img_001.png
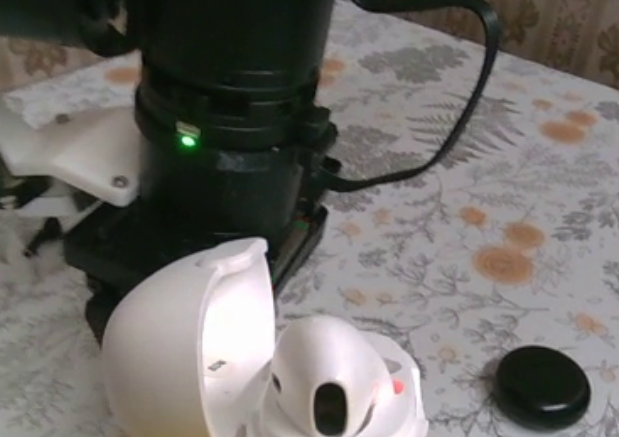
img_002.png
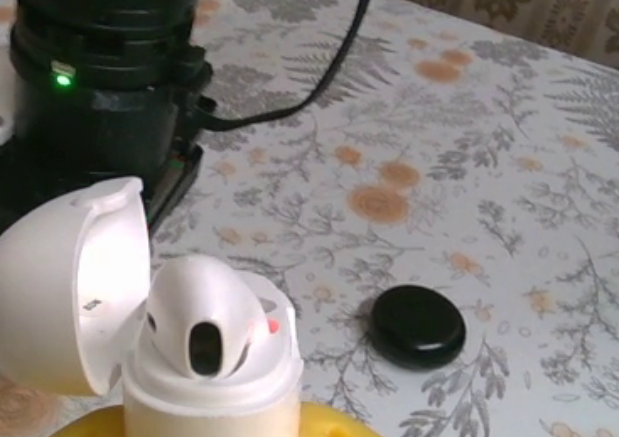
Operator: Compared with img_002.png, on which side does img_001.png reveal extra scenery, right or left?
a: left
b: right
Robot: a: left
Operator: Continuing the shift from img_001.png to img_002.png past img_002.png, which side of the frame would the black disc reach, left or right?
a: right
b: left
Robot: b: left
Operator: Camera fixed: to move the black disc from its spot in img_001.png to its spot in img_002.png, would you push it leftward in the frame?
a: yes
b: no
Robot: a: yes
